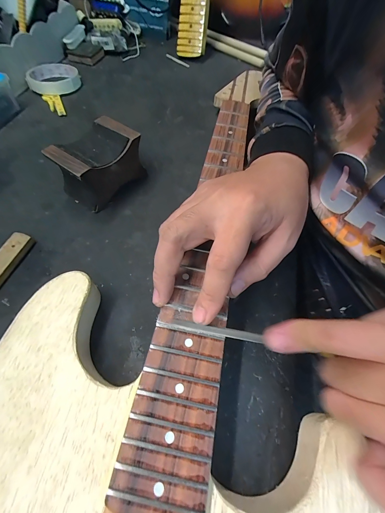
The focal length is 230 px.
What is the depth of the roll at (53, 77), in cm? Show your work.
Edges: (25, 80), (81, 80)
Physical span: about 9.9 cm
Span in the image = 81 - 25 = 56 px
Depth = focal length * physical span / span in the image = 230 * 9.9 / 56 = 40.7 cm
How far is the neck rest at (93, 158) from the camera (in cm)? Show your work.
Edges: (63, 182), (140, 136)
Physical span: about 11.0 cm
Span in the image = sqrt((140 - 63)^2 + (182 - 136)^2) = 90 px
Depth = focal length * physical span / span in the image = 230 * 11.0 / 90 = 28.1 cm
